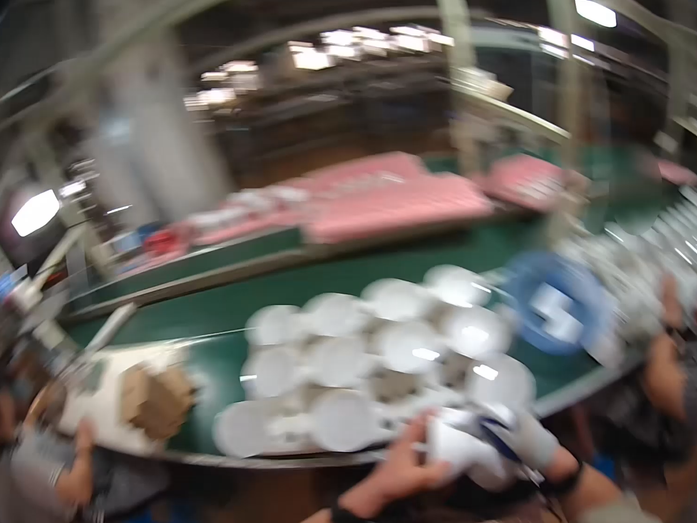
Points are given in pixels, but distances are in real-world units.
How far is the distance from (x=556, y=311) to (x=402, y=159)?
3.342 feet

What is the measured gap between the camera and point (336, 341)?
1.904 ft

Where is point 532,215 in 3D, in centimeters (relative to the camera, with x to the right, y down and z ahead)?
(65.4, -16.9, 86.4)

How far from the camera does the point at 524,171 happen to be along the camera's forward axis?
91.8 centimetres

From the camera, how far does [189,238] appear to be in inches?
51.22

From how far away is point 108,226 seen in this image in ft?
4.785

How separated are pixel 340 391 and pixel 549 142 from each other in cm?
81.7

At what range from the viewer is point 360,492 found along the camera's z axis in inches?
11.40

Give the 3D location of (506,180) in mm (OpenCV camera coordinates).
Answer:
(590, -308, 927)

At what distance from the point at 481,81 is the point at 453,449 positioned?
3.792 feet

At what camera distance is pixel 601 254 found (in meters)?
0.605

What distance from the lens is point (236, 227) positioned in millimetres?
1228

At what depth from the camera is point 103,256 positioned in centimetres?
116.4

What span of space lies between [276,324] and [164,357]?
477 millimetres

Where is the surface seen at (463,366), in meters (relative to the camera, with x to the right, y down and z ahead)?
(0.249, 0.226, 0.558)

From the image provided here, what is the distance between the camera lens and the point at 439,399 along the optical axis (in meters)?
0.497
